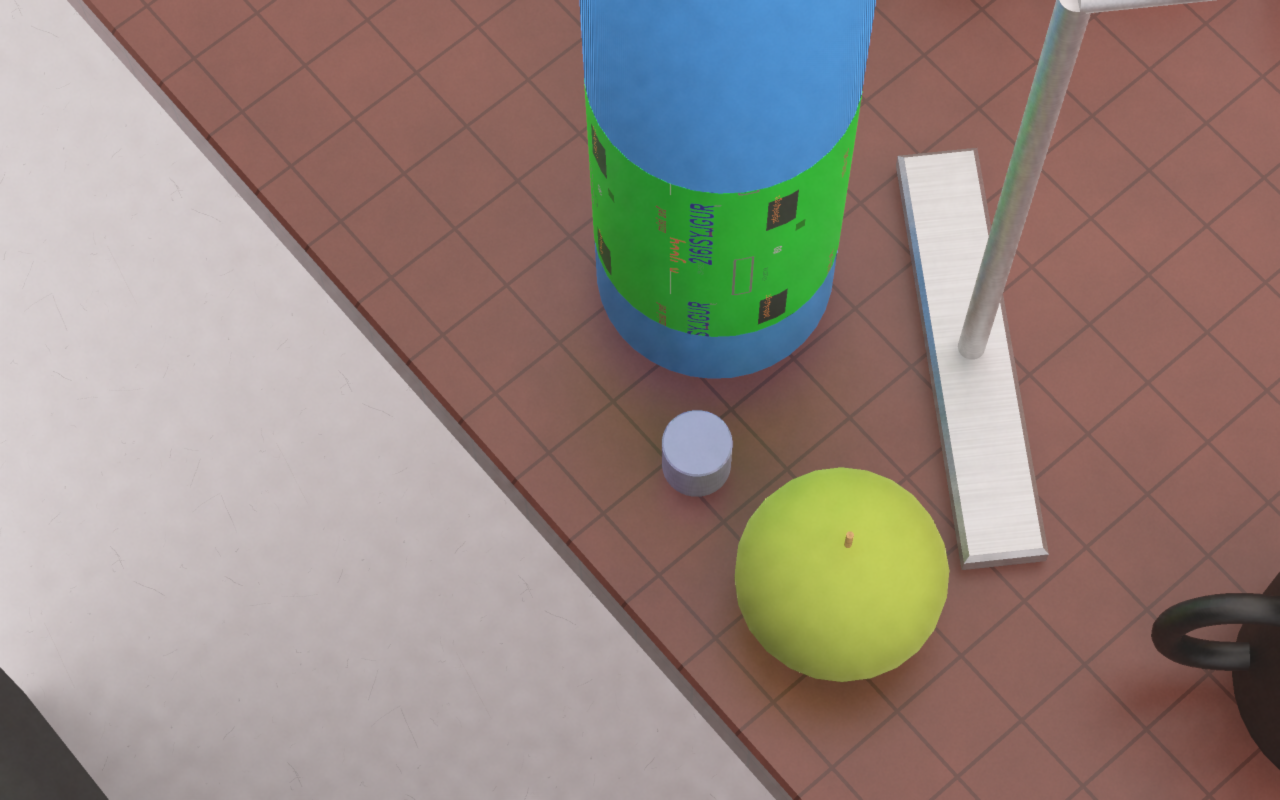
<question>Give me the depth of the cylinder near <696, 453>.</question>
<answer>88.1 centimeters</answer>
<question>How far does the spot at pixel <587, 770> sit from the cylinder near <696, 453>?</question>
<answer>83.0 centimeters</answer>
<question>Estimate depth: the spot at pixel <969, 194>.</question>
<answer>92.9 centimeters</answer>
